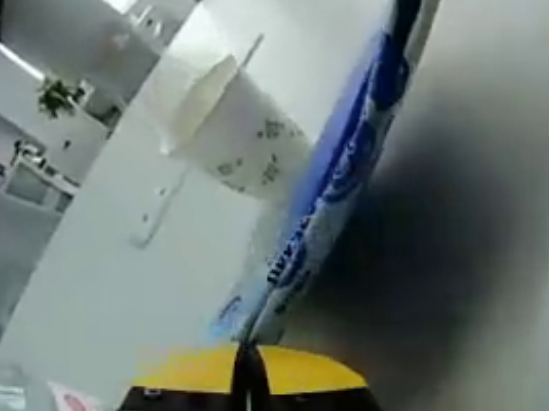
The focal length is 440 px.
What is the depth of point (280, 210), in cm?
27.8
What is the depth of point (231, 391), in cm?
7.9
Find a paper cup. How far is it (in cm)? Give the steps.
Pixel: (233, 134)
Edges: (216, 178), (265, 95)
Span in pixels = √((265 - 216)² + (178 - 95)²) = 96 px
Physical span ≈ 5.6 cm
Depth = focal length · physical span / span in pixels = 440 · 5.6 / 96 = 25.7 cm
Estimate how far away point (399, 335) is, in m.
0.160
